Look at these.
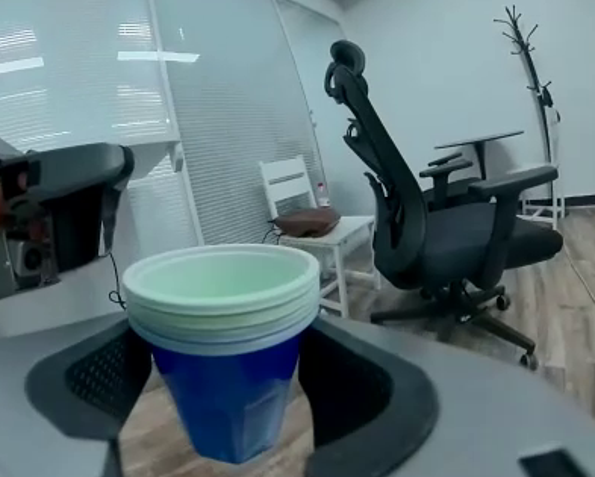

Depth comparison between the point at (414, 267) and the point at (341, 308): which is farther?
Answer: point at (341, 308)
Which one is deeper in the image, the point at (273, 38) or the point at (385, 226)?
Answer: point at (273, 38)
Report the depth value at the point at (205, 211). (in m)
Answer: 1.083
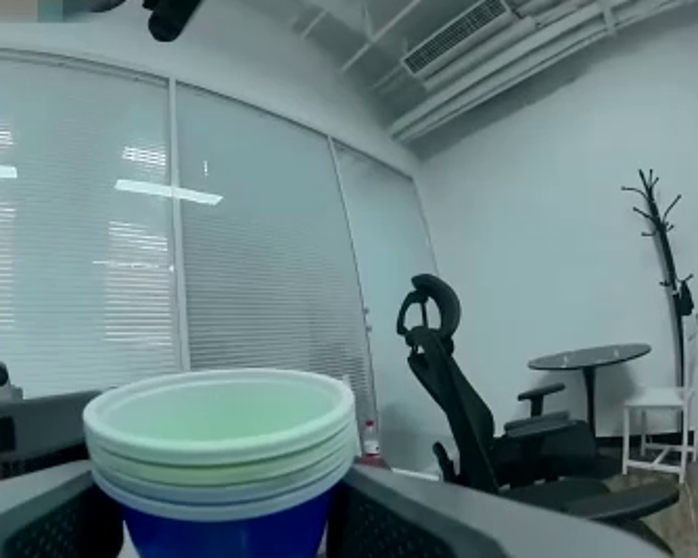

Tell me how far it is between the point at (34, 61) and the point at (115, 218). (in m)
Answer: 0.884
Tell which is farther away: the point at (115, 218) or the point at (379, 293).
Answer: point at (379, 293)
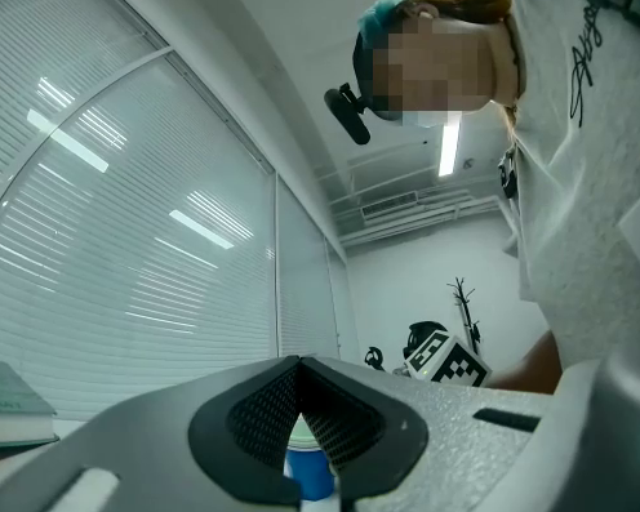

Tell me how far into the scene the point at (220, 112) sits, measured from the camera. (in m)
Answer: 0.925
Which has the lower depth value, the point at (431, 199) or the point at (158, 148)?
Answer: point at (158, 148)
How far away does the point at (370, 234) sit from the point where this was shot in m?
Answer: 3.222
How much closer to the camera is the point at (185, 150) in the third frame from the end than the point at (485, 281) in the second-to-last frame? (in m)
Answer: 1.693
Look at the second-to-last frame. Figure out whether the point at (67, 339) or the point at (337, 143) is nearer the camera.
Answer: point at (67, 339)
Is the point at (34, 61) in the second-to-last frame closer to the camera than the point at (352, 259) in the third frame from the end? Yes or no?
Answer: Yes
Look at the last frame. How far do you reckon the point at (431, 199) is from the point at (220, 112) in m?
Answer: 3.187
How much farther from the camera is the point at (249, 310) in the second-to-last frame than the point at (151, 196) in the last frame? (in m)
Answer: 0.792
